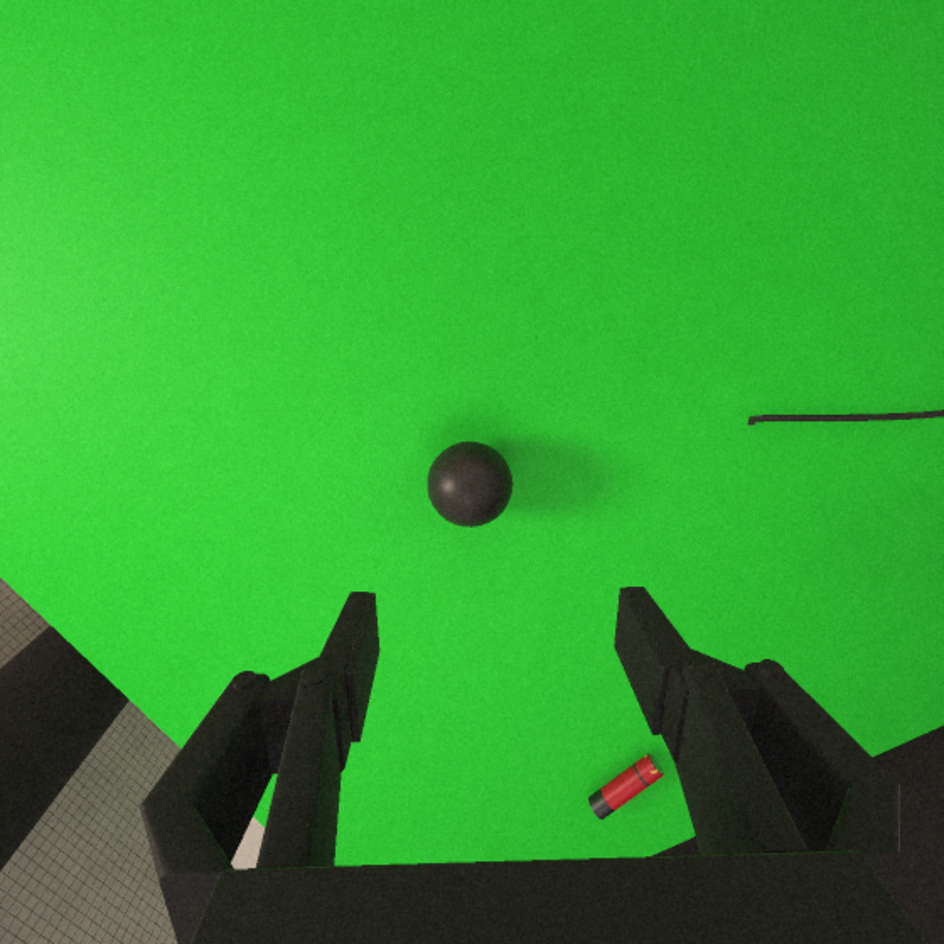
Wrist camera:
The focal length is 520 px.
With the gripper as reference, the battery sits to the right.
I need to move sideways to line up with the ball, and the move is 0.7 centimetres left.
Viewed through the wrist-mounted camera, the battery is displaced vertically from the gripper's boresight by 20.0 centimetres down.
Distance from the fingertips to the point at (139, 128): 23.2 centimetres.
